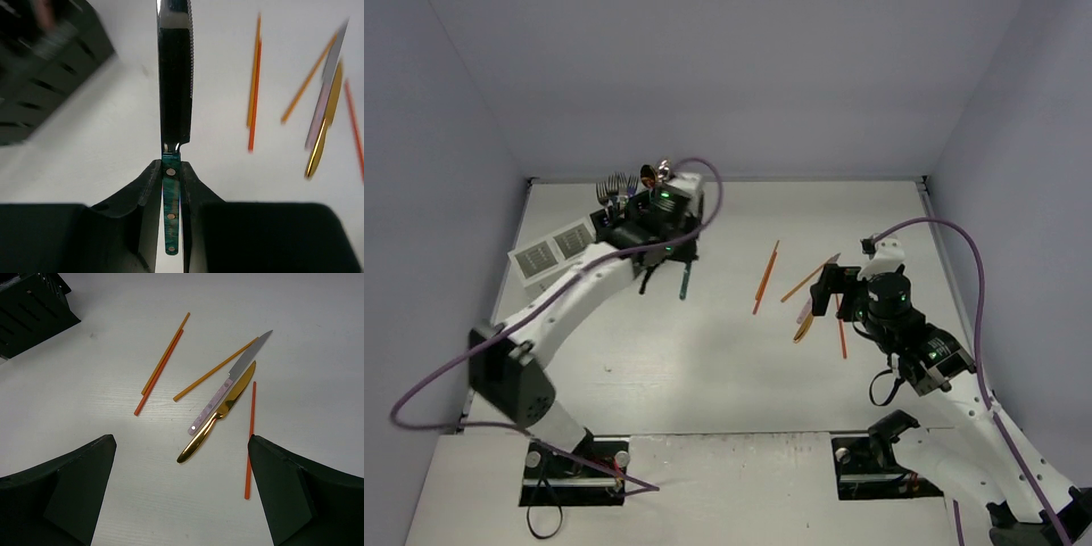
### What forward advance puts the fingertips level with the pink-handled knife at 227,384, in cm?
19.7 cm

### what is distance of the gold knife at 219,415 to the camera
Answer in cm.
36.6 cm

### Is the gold knife at 219,415 sitting left or right of the fingertips?
Right

### do i go right to grab the pink-handled knife at 227,384? (yes/no)
Yes

